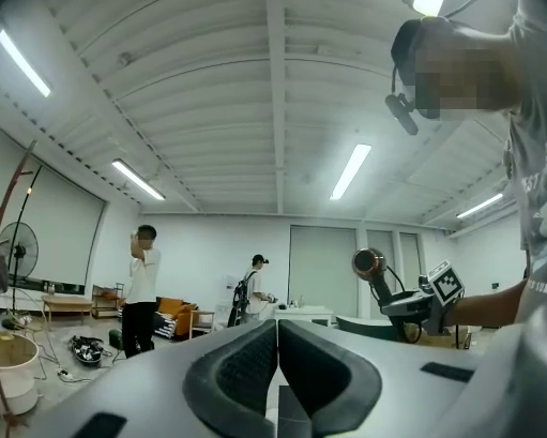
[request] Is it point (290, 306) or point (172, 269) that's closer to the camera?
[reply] Point (290, 306)
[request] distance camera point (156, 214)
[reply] Around 3.64 m
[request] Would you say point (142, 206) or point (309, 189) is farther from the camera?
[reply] Point (142, 206)
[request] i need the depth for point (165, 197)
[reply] Around 2.65 m
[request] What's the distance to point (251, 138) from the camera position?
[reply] Around 1.91 m
